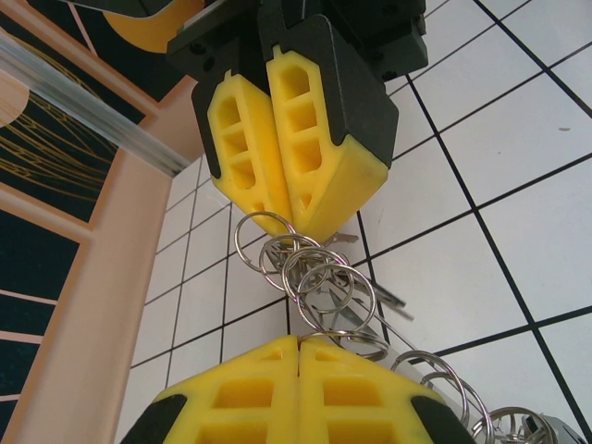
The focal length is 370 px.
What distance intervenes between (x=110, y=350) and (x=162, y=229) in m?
0.227

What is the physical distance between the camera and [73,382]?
0.499 m

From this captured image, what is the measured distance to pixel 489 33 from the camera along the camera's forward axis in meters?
0.375

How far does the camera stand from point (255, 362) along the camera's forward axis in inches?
3.02

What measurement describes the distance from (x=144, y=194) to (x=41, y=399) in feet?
1.336

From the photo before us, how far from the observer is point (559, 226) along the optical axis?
0.247 metres

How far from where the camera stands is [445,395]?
9.57 inches

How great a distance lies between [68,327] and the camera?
525 millimetres

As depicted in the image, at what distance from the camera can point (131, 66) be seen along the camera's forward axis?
0.672 meters

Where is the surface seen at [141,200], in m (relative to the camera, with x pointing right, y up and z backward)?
(-0.309, 0.048, -0.741)

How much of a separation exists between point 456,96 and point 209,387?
0.380 meters

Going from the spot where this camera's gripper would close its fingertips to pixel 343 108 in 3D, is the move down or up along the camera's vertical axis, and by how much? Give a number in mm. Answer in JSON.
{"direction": "up", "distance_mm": 69}

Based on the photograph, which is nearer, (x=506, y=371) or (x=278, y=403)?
(x=278, y=403)

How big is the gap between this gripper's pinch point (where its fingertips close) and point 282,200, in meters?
0.061

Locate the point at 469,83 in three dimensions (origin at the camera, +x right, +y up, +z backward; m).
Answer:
(0.174, 0.140, -0.361)

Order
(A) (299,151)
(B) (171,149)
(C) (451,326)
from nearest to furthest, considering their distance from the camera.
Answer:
(A) (299,151)
(C) (451,326)
(B) (171,149)

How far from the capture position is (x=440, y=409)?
0.060m

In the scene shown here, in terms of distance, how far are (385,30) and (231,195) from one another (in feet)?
0.289

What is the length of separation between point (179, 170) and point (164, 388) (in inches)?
20.32

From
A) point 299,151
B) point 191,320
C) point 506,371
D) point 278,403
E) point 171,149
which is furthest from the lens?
point 171,149

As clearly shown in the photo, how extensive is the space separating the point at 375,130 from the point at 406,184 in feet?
0.785

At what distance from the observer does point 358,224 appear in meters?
0.369

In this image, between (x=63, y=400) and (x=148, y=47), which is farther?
(x=148, y=47)

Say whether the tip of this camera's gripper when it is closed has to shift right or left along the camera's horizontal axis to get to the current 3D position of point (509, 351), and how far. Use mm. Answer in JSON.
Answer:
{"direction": "right", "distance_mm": 136}

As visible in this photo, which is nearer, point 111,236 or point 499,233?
point 499,233

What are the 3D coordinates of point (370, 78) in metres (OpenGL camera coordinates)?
(0.027, 0.052, -0.131)

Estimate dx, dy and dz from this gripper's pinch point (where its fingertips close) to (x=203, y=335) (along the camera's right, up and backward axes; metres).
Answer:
(-0.113, -0.103, -0.356)
